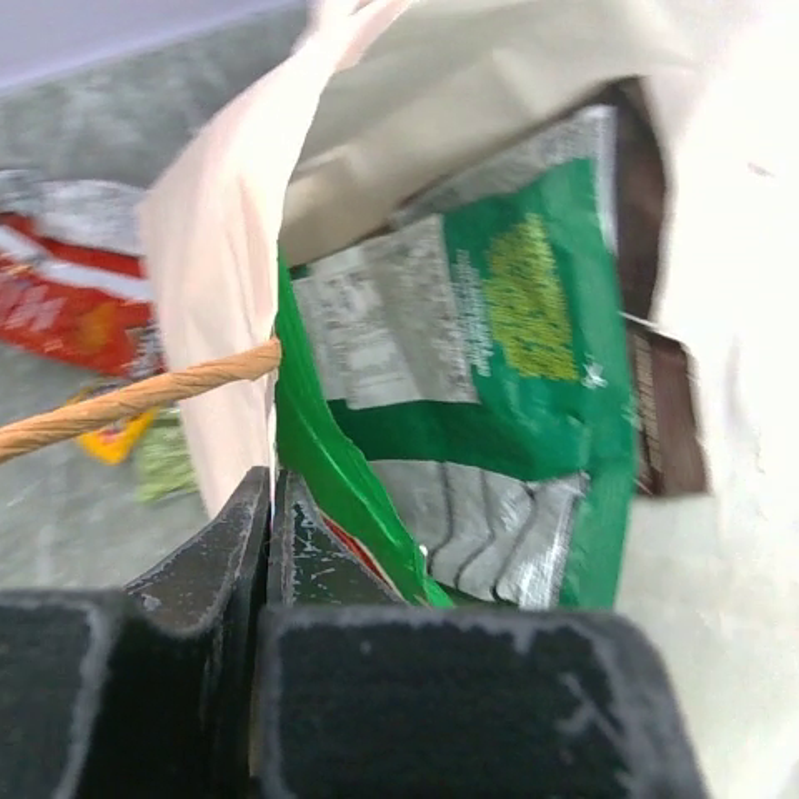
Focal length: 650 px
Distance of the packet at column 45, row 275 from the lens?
about 50.6cm

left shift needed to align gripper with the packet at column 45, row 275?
yes

